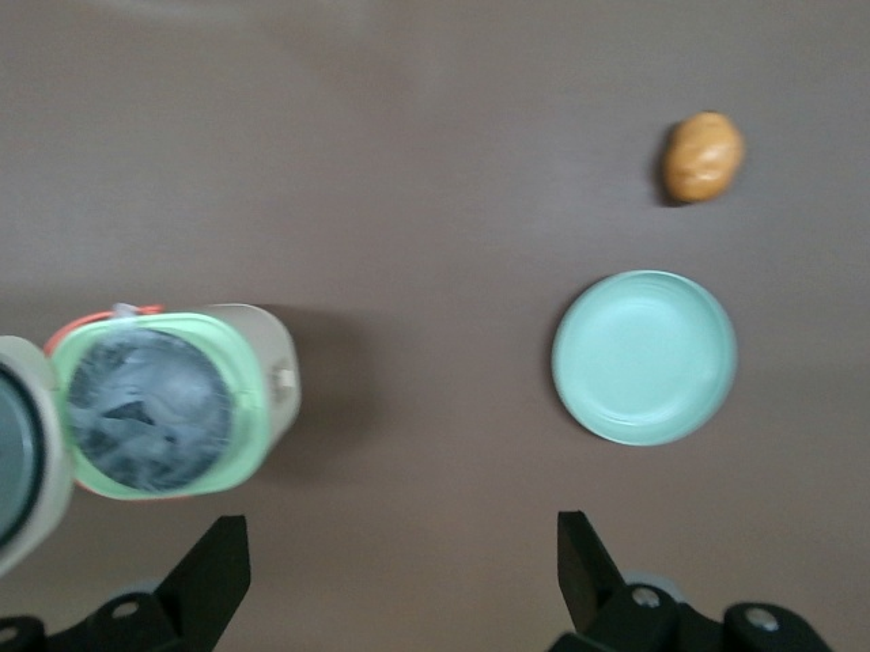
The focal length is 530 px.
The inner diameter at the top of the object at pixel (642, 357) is 18.6 cm.
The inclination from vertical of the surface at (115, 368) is 82°.
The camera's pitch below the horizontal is 82°.
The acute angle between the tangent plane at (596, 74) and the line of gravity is 90°.
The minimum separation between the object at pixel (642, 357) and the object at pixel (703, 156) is 7.6 cm.
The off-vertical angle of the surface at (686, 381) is 82°.
